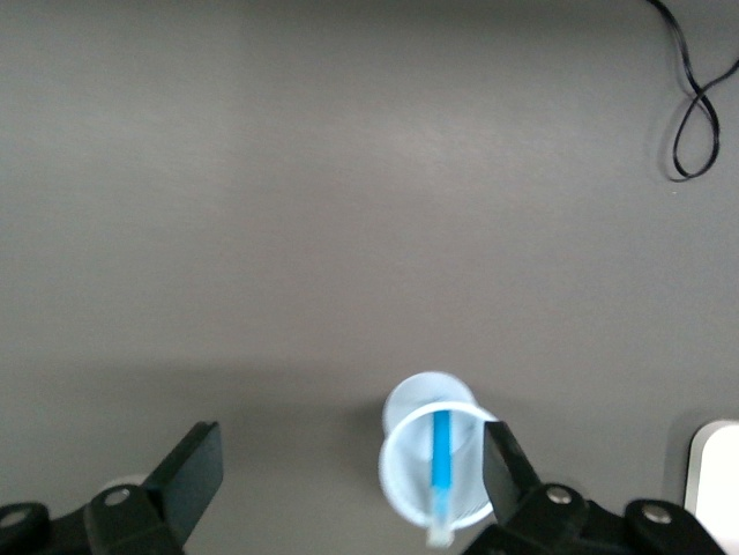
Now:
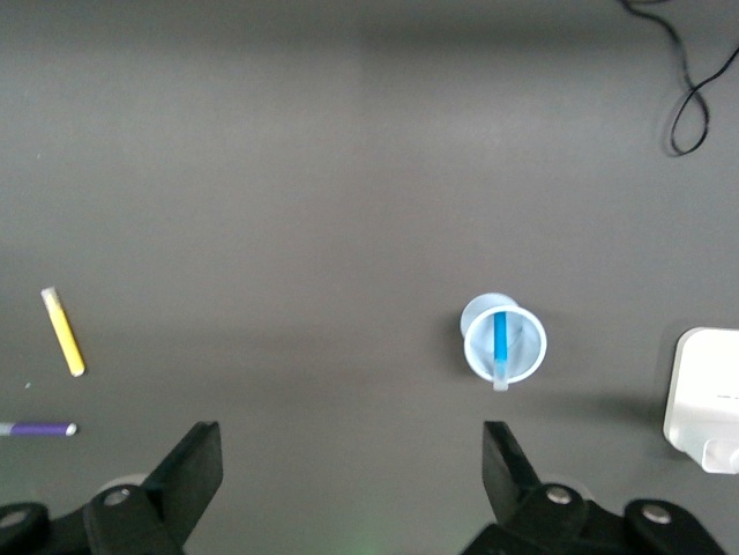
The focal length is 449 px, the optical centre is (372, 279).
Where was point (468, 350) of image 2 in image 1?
[388, 474]
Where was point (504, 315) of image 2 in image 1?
[447, 414]
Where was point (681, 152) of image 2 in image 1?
[687, 175]
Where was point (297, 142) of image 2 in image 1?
[143, 142]
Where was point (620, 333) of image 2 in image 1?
[612, 428]
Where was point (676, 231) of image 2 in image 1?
[682, 284]
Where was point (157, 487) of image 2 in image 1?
on the gripper
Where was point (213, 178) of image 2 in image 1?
[9, 190]
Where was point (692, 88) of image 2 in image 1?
[697, 90]
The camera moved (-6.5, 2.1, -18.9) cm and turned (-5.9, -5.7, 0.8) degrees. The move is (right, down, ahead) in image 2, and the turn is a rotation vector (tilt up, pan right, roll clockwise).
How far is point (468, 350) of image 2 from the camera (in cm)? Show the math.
Same point in image 1: (388, 474)
Lens distortion: small
Corrected for the turn = (388, 474) rotated by (5.9, 5.7, -0.8) degrees = (434, 422)
Shift in y = 422 - 350 = 72 px
Pixels from centre = 422 - 279 = 143 px
Depth = (focal length · move down - pixels from centre · move ahead) / shift = (449 · 2.1 - 143 · (-18.9)) / 72 = (942.9 - (-2702.7)) / 72 = 3645.6 / 72 = 50.6 cm
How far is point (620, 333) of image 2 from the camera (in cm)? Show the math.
Same point in image 1: (612, 428)
Lens distortion: small
Corrected for the turn = (612, 428) rotated by (5.9, 5.7, -0.8) degrees = (667, 382)
Shift in y = 382 - 333 = 49 px
Pixels from centre = 382 - 279 = 103 px
Depth = (focal length · move down - pixels from centre · move ahead) / shift = (449 · 2.1 - 103 · (-18.9)) / 49 = (942.9 - (-1946.7)) / 49 = 2889.6 / 49 = 59.0 cm
